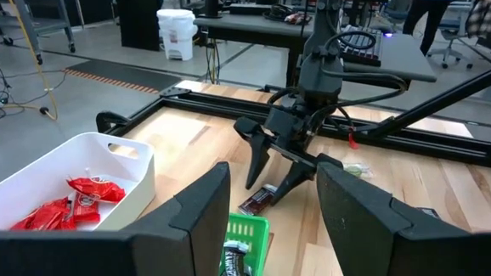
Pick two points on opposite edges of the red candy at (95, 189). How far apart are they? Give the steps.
Physical size ≈ 3.0 cm
Edge pixels: (92, 198), (99, 178)
Apparent size = sqrt((99 - 92)^2 + (198 - 178)^2) = 21 px
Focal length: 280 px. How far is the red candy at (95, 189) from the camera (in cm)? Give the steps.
Distance from the camera = focal length * physical size / apparent size = 280 * 3.0 / 21 = 40.0 cm
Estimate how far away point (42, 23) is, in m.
3.672
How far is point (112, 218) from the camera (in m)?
0.330
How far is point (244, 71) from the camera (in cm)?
345.1
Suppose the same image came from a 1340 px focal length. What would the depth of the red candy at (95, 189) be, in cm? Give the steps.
Distance from the camera = focal length * physical size / apparent size = 1340 * 3.0 / 21 = 191.4 cm
